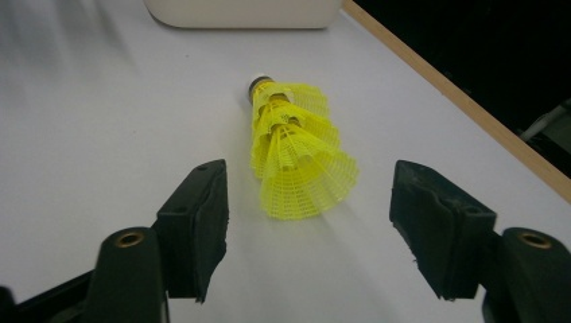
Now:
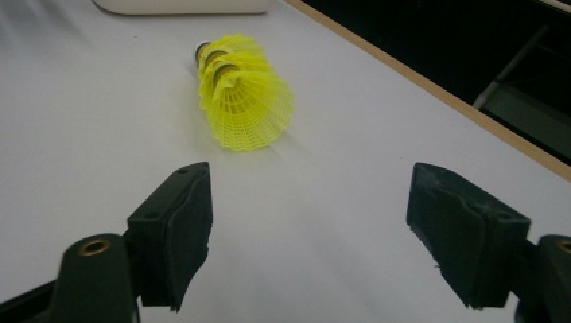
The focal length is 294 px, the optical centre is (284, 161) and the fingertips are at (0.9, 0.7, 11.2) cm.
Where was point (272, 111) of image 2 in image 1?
[329, 176]
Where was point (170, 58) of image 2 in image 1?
[221, 86]
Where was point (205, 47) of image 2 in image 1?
[261, 83]
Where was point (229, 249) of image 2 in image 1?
out of view
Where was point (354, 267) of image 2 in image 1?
out of view
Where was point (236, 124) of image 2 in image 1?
[286, 185]
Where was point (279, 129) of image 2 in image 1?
[334, 199]
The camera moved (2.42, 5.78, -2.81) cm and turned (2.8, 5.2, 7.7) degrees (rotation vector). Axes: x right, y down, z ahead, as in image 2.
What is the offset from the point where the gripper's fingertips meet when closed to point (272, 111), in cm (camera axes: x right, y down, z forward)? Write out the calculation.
In image 1: (329, 176)
Lens distortion: small
Corrected for the turn = (329, 176) rotated by (-2.8, -5.2, -7.7) degrees = (305, 186)
Parallax in y = 186 - 111 = 75 px
Pixels from centre = 186 - 161 = 25 px
Depth = (focal length * move down - pixels from centre * move ahead) / parallax = (294 * 5.78 - 25 * (-2.81)) / 75 = (1699.32 - (-70.25)) / 75 = 1769.57 / 75 = 23.6 cm
Right of the camera = (x - centre x) * depth / focal length = (272 - 284) * 23.6 / 294 = -1.0 cm
Down from the camera = (y - centre y) * depth / focal length = (111 - 161) * 23.6 / 294 = -4.0 cm
Offset = (right, down, depth) - fingertips = (-1.0, -4.0, 23.6) - (0.9, 0.7, 11.2) = (-1.9, -4.7, 12.4) cm
Would the fingertips close on that exact spot? no
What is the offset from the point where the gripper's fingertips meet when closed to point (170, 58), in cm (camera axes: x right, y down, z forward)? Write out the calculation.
In image 1: (221, 86)
Lens distortion: small
Corrected for the turn = (221, 86) rotated by (-2.8, -5.2, -7.7) degrees = (185, 110)
Parallax in y = 110 - 58 = 52 px
Pixels from centre = 110 - 161 = -51 px
Depth = (focal length * move down - pixels from centre * move ahead) / parallax = (294 * 5.78 - (-51) * (-2.81)) / 52 = (1699.32 - 143.31) / 52 = 1556.01 / 52 = 29.9 cm
Right of the camera ≈ -11.8 cm
Down from the camera ≈ -10.6 cm
Offset = (right, down, depth) - fingertips = (-11.8, -10.6, 29.9) - (0.9, 0.7, 11.2) = (-12.7, -11.3, 18.7) cm
Would the fingertips close on that exact spot? no
